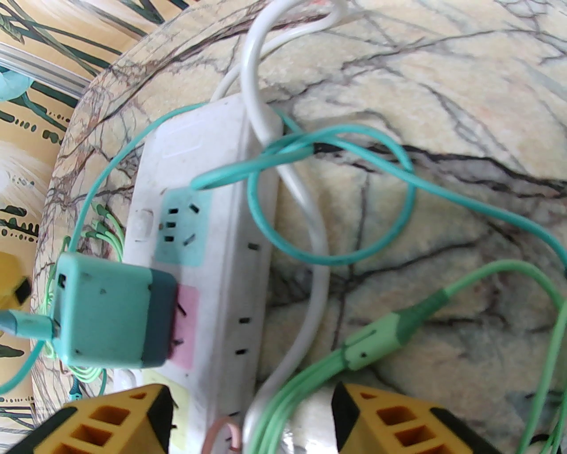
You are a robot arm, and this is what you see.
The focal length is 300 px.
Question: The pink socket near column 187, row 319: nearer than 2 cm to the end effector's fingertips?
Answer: No

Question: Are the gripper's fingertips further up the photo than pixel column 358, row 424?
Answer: Yes.

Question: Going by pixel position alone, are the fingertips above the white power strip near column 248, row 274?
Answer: No.

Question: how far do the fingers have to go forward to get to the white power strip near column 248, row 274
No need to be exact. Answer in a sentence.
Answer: In the gripper's forward direction, the gap from the tips to the white power strip near column 248, row 274 measures 4 cm.

